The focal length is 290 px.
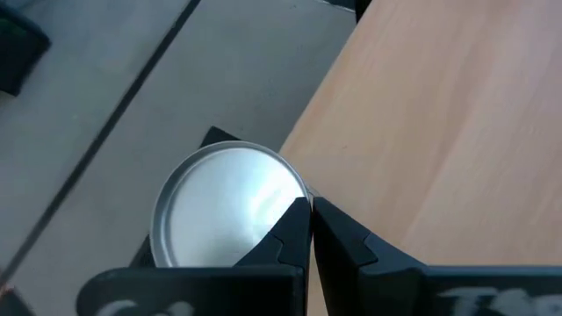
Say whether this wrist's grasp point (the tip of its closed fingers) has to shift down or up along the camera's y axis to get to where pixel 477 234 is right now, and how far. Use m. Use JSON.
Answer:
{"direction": "down", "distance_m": 0.027}

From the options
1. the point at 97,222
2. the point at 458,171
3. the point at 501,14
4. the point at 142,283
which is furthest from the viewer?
the point at 97,222

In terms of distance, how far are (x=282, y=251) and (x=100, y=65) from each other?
175.7 cm

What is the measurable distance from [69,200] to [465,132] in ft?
4.995

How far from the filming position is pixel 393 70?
22.1 centimetres

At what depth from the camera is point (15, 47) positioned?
153.6cm

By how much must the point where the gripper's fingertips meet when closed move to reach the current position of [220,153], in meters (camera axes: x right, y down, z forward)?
(-0.038, -0.022, 0.015)

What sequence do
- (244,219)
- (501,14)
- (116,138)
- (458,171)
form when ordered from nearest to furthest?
1. (244,219)
2. (458,171)
3. (501,14)
4. (116,138)

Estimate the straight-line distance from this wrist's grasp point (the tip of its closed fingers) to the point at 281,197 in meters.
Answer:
0.013

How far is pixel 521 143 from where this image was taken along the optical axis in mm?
183

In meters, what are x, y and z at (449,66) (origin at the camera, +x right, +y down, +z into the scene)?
(0.123, -0.071, 0.210)

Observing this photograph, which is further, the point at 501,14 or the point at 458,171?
the point at 501,14

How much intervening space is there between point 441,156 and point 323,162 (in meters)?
0.081

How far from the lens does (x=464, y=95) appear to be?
20.1 cm

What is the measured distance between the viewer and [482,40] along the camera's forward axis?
0.209 meters

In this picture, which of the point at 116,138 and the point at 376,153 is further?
the point at 116,138

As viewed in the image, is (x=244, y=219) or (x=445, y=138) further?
(x=445, y=138)

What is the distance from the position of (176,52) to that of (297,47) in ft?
1.935

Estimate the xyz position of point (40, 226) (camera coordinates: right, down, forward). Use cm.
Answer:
(-108.1, 29.4, 125.2)

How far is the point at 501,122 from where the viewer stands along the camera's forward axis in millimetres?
190

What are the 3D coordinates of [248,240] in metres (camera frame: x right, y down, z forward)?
(-0.015, 0.033, 0.118)

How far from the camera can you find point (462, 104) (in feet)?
0.655

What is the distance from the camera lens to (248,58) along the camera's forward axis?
3.936ft

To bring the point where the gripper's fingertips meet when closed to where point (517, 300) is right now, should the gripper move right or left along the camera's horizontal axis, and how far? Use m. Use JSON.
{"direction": "right", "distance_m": 0.020}

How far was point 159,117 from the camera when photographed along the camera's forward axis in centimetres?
124.5

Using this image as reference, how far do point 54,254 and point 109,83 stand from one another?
811 mm

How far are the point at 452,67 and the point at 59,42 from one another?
2.064 m
